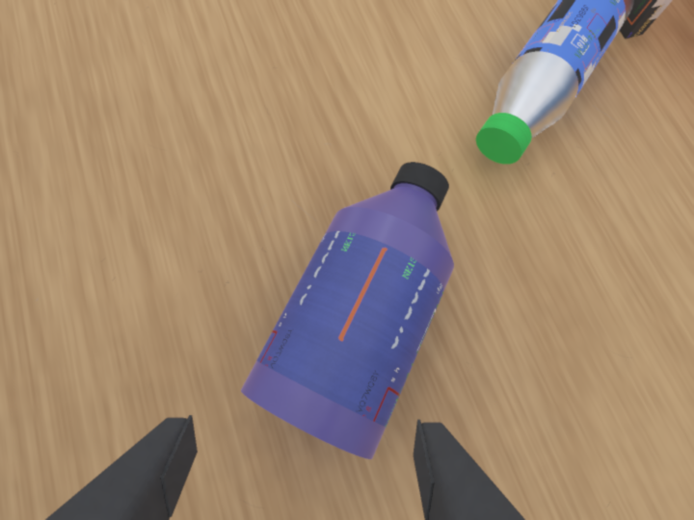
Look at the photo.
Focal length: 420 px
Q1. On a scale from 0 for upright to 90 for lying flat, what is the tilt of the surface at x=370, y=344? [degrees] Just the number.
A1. 72

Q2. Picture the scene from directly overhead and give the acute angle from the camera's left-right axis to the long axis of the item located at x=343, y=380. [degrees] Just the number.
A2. 64

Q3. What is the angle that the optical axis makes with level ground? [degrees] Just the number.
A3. 73

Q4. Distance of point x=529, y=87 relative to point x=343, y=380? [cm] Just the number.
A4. 20

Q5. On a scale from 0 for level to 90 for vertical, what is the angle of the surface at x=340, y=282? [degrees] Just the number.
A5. 22

